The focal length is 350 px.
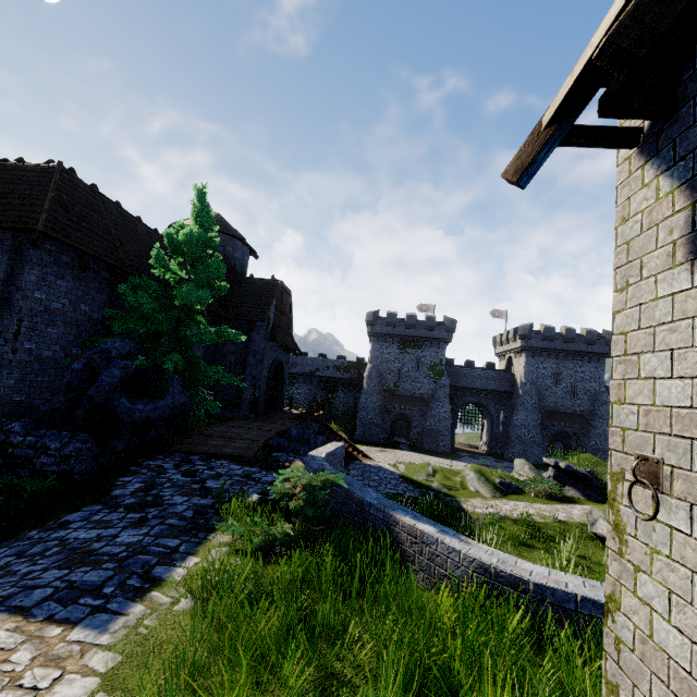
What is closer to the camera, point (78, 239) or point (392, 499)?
point (78, 239)

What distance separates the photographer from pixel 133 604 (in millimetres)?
3803

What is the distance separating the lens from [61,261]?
10.8 m

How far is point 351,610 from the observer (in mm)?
3912

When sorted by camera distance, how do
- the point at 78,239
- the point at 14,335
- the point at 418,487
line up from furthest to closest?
the point at 418,487 > the point at 78,239 > the point at 14,335

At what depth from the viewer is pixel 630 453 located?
257cm

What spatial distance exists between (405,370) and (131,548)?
139 ft

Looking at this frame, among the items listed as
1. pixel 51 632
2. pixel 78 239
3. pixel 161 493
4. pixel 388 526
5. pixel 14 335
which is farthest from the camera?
pixel 78 239

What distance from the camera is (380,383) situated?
45.9 metres

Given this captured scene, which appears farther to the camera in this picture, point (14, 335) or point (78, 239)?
point (78, 239)

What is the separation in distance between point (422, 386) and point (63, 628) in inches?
1734

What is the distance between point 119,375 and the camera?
9.23 metres

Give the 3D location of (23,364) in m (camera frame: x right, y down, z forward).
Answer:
(-9.29, 0.45, 9.96)

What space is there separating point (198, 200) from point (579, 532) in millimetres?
18815

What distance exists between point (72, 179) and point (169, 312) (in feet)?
19.2

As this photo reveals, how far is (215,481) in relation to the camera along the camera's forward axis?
827cm

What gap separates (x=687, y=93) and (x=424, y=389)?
44.4 metres

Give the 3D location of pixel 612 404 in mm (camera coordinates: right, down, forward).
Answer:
(2133, 453, 2814)

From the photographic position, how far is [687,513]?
2.07 meters

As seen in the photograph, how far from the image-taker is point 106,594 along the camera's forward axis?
154 inches

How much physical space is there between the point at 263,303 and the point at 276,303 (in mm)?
966

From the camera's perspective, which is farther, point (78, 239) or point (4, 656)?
point (78, 239)

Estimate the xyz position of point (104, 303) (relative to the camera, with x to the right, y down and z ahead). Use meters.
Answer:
(-8.85, -1.64, 12.61)
